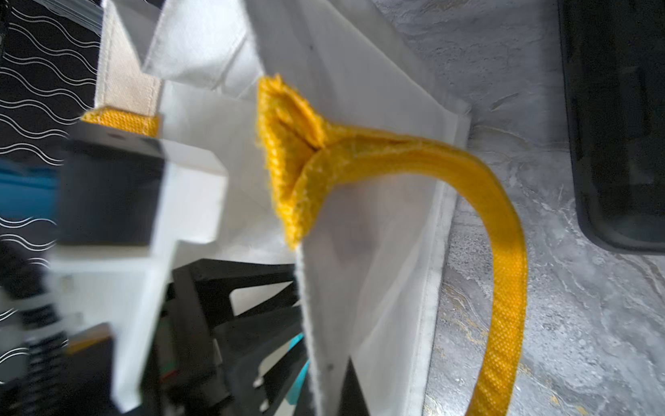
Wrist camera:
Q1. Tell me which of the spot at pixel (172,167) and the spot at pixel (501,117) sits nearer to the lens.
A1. The spot at pixel (172,167)

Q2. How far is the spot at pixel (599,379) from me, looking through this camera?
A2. Roughly 20 centimeters

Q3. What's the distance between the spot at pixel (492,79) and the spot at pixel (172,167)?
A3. Roughly 29 centimeters

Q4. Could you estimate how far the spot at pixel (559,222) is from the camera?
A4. Roughly 22 centimeters

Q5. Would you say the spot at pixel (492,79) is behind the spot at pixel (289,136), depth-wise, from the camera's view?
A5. Yes

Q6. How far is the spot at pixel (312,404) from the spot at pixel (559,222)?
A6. Roughly 25 centimeters

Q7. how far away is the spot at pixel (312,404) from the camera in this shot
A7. Roughly 7 centimeters

